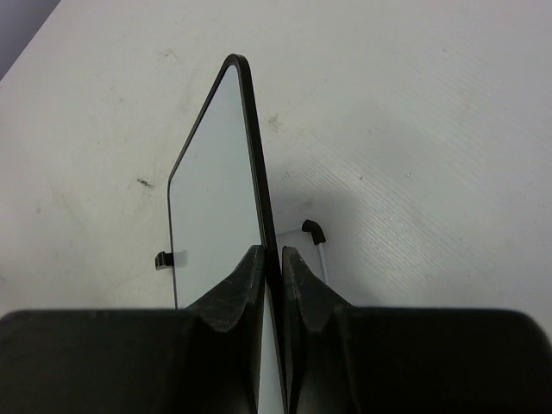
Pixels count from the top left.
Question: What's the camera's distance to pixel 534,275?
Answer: 231 mm

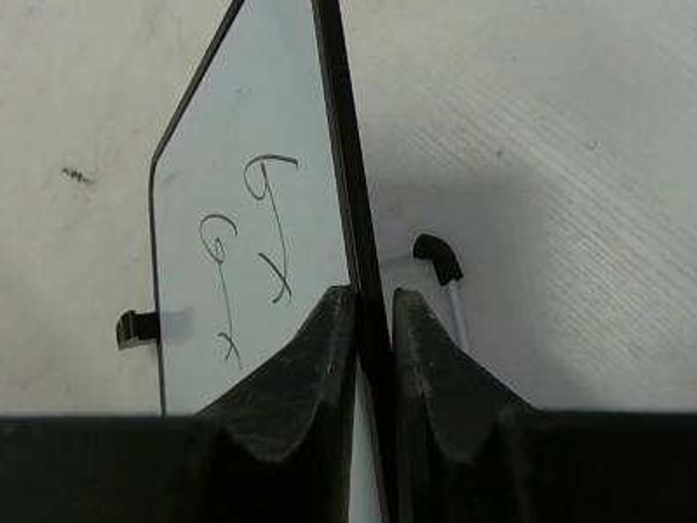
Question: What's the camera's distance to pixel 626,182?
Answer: 267 mm

